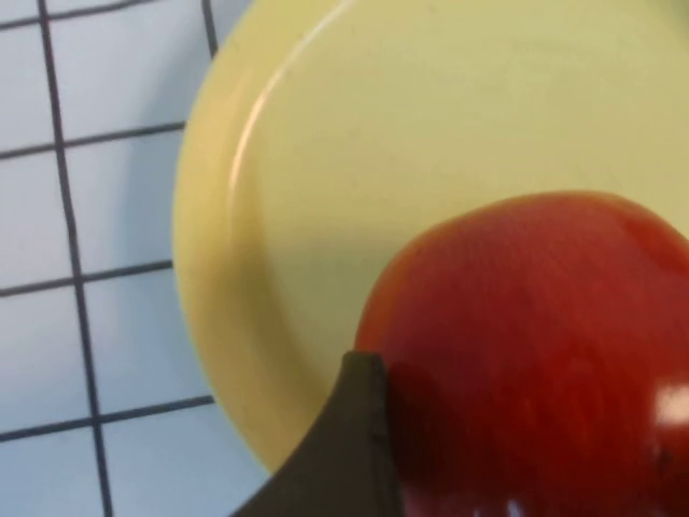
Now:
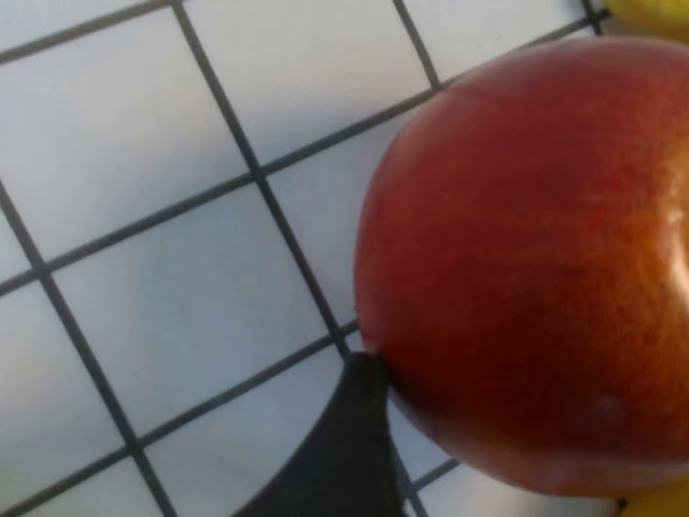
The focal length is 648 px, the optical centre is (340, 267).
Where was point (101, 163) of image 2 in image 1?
out of view
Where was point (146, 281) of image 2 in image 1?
out of view
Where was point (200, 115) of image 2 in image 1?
out of view
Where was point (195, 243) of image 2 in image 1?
out of view
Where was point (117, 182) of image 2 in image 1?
out of view
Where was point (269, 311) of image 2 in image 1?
out of view
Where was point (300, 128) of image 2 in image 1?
out of view
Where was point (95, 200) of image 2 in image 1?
out of view
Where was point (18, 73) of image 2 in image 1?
out of view
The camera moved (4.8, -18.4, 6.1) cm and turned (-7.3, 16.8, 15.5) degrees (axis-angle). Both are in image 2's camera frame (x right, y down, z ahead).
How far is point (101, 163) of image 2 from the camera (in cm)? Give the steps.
Same point in image 1: out of view, so can't triangulate
Depth: about 13.8 cm
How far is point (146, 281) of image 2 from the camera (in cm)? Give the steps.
Same point in image 1: out of view, so can't triangulate
Depth: about 13.9 cm
